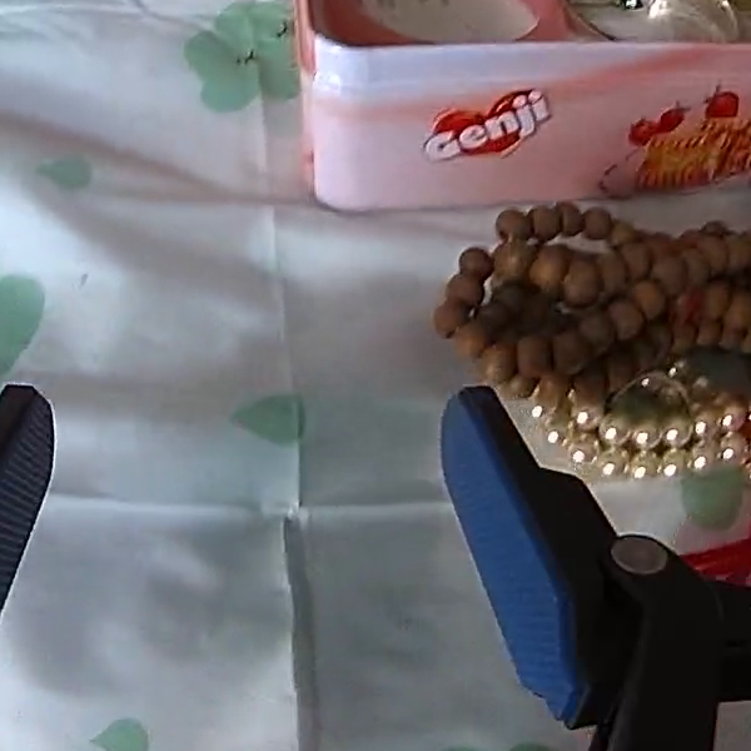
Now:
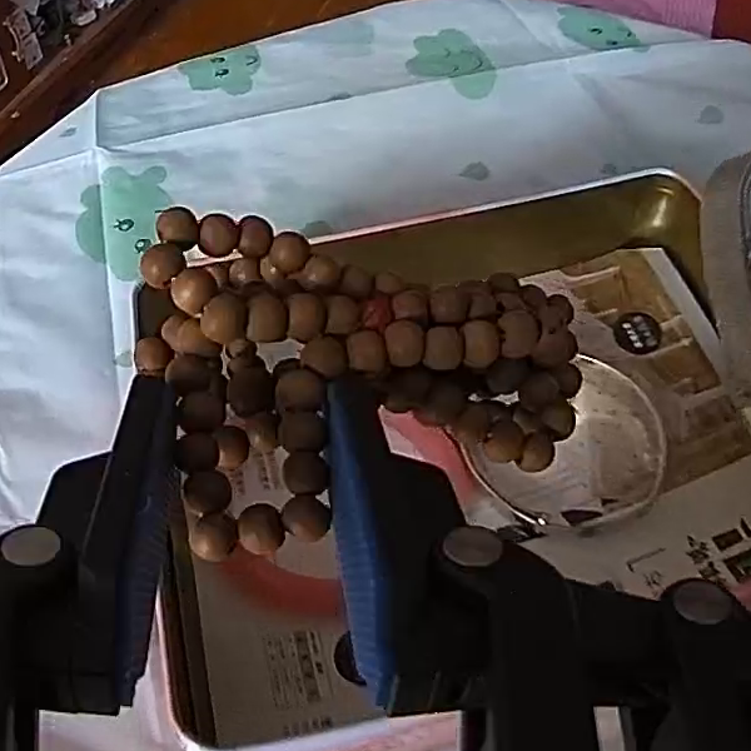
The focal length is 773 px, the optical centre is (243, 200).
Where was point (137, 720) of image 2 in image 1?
[242, 149]
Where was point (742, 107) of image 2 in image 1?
out of view
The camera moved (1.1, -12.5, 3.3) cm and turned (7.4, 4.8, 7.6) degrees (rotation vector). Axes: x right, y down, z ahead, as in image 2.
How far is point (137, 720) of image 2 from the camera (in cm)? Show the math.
Same point in image 1: (242, 149)
Lens distortion: too large to triangulate
Estimated depth ≈ 17.0 cm
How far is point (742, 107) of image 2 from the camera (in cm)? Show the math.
Same point in image 1: out of view, so can't triangulate
Estimated depth ≈ 32.2 cm
